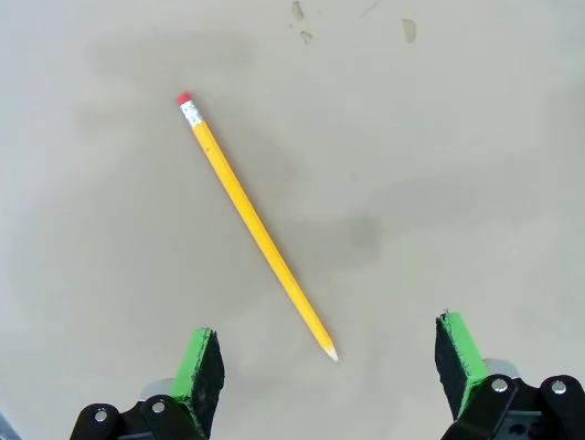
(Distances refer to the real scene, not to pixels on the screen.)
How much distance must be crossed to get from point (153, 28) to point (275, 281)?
0.153 m

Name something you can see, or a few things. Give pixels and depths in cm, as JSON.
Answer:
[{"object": "pencil", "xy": [254, 221], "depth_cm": 20.9}]

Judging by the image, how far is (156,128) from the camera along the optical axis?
0.641 feet

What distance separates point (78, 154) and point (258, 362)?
0.164 meters

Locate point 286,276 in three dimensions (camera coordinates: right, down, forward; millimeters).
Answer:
(-3, 31, 221)

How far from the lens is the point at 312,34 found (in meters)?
0.187

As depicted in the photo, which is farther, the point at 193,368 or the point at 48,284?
the point at 48,284

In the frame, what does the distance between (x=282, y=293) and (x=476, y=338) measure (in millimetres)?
143

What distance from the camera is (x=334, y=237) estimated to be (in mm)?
221

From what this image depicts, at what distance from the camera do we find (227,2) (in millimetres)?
178

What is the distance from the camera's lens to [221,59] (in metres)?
0.187

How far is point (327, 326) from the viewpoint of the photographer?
0.784 feet

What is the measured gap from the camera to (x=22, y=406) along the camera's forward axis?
9.78 inches

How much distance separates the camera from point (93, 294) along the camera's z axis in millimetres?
221

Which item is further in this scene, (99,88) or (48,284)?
(48,284)

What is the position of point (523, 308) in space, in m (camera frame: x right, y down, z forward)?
(0.165, 0.064, 0.249)

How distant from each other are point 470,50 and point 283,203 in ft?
0.443

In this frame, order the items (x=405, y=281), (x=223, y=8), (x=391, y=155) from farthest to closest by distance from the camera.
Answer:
1. (x=405, y=281)
2. (x=391, y=155)
3. (x=223, y=8)
